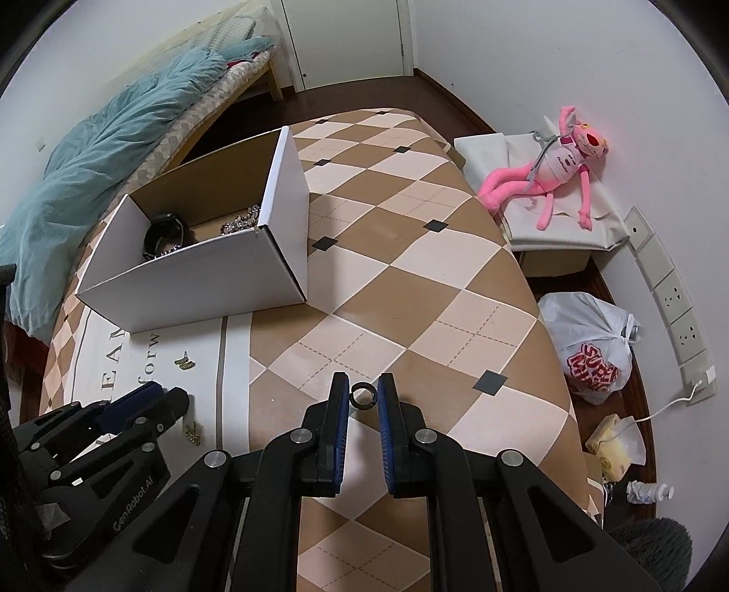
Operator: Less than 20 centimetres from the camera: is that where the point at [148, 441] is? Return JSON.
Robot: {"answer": true}
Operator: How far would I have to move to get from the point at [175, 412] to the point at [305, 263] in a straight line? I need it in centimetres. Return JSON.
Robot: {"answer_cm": 13.1}
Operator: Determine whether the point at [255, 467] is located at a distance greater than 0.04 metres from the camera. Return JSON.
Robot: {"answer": true}
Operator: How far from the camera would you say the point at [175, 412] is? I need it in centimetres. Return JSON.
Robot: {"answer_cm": 13.7}
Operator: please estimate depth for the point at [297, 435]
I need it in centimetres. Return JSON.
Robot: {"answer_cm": 7.4}
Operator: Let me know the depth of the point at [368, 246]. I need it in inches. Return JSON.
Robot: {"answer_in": 7.6}
